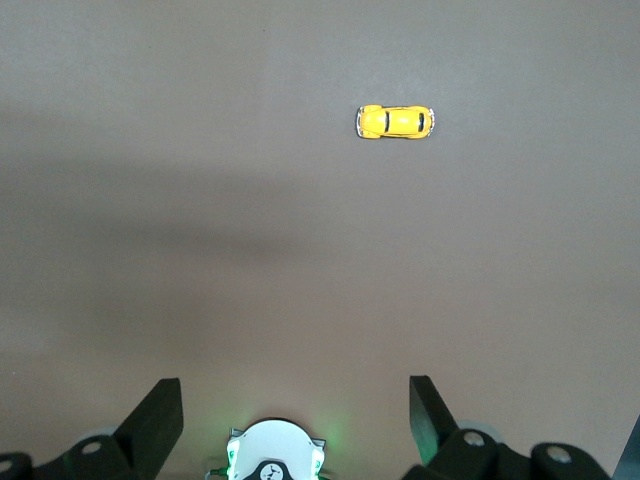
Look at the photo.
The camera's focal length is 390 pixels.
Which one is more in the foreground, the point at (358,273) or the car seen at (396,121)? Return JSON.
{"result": "car seen at (396,121)"}
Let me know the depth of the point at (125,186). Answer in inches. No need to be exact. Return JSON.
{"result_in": 24}
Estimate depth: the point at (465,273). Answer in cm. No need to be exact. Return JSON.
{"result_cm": 64}
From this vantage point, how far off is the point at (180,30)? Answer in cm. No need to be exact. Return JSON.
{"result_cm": 55}
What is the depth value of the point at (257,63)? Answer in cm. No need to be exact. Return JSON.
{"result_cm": 56}
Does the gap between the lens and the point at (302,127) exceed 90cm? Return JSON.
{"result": false}
